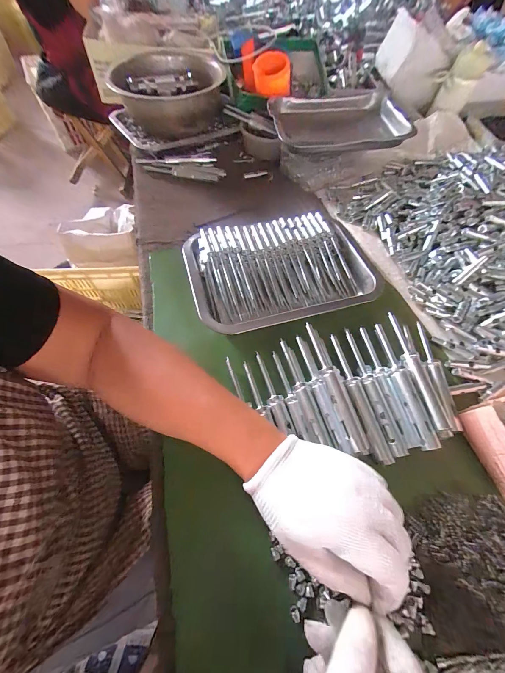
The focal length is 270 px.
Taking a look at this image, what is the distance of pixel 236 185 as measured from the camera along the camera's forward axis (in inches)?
20.95

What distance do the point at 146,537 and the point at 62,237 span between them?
2.919ft

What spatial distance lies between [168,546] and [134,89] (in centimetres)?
71.7

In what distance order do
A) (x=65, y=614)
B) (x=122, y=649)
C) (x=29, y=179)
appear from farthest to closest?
(x=29, y=179)
(x=122, y=649)
(x=65, y=614)

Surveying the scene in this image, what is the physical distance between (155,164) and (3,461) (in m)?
0.545

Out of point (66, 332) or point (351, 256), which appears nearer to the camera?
point (66, 332)

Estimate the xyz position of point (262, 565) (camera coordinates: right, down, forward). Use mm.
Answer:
(9, 209, 245)

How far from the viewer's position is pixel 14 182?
142.5 centimetres

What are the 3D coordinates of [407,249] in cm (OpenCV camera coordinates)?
(26.2, -14.8, 45.3)

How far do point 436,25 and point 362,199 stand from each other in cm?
59.8

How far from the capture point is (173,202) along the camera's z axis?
50.7 cm

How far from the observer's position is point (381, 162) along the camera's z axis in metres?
0.590

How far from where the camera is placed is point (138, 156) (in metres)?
0.529

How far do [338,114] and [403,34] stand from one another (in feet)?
0.886

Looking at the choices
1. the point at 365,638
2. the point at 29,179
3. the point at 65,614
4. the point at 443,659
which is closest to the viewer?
the point at 365,638

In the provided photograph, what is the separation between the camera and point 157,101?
1.544ft

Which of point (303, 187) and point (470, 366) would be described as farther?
point (303, 187)

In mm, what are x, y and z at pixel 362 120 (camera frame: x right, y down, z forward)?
(234, -457, 568)

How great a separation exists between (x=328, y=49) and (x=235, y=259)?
2.288 feet

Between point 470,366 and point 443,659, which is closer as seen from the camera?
point 443,659

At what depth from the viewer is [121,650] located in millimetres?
485

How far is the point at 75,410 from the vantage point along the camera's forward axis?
379mm

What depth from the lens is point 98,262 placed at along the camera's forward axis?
880 millimetres
